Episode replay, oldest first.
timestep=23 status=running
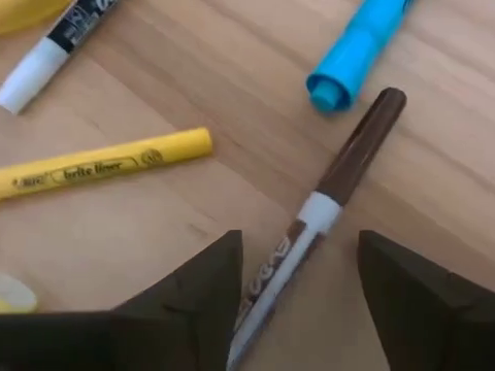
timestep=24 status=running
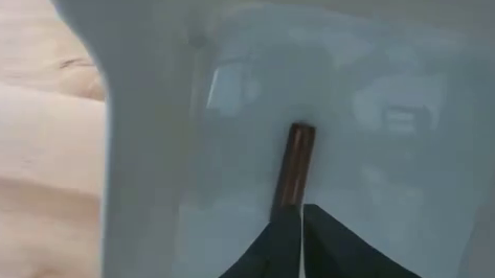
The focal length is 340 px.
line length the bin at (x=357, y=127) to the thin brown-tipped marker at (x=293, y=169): 31 mm
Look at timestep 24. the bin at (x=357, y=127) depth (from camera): 136 mm
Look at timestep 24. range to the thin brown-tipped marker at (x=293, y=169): 137 mm
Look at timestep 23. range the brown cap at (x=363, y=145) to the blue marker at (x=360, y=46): 34 mm
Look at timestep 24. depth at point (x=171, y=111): 144 mm
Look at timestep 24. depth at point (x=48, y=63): 149 mm
